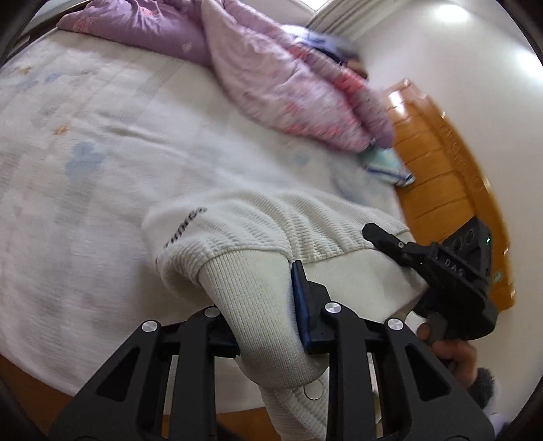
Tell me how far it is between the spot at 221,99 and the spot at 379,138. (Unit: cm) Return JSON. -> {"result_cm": 79.5}
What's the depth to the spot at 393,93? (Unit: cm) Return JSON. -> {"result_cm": 142.5}
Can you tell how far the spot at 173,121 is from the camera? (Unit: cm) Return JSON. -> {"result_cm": 46.3}
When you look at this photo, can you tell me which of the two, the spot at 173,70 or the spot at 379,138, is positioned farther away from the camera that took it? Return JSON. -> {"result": "spot at 379,138"}
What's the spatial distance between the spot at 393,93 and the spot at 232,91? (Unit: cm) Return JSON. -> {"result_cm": 164.9}
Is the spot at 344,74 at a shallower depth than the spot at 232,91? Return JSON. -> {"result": false}
